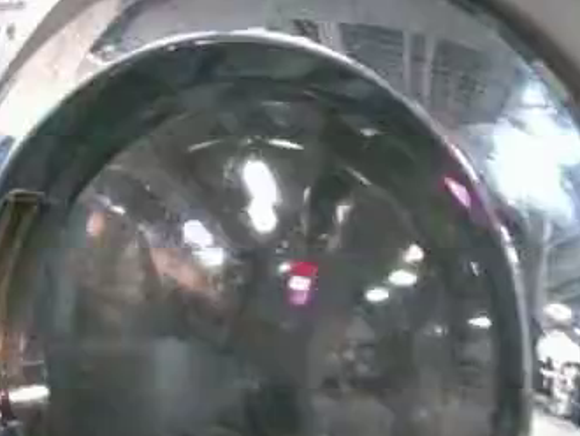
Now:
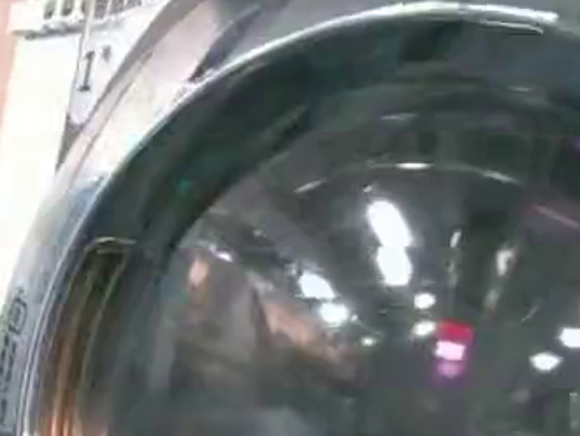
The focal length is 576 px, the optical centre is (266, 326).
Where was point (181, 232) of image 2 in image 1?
[81, 187]
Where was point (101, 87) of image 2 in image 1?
[7, 60]
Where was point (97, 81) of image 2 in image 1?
[3, 54]
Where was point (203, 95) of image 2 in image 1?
[96, 80]
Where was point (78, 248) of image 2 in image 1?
out of view
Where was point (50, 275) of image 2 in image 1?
out of view
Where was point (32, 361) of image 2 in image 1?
out of view
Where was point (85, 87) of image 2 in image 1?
out of view
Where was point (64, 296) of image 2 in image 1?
out of view
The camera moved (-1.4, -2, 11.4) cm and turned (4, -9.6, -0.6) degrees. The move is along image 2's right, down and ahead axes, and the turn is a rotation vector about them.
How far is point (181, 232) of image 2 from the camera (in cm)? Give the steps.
Same point in image 1: (81, 187)
Lens distortion: small
Corrected for the turn = (81, 187) rotated by (-4, 9.6, 0.6) degrees = (186, 232)
Disparity in x = 186 − 181 = 5 px, too small to triangulate
Estimated depth ≈ 37.2 cm
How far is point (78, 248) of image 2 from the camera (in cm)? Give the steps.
Same point in image 1: out of view, so can't triangulate
Estimated depth ≈ 34.1 cm
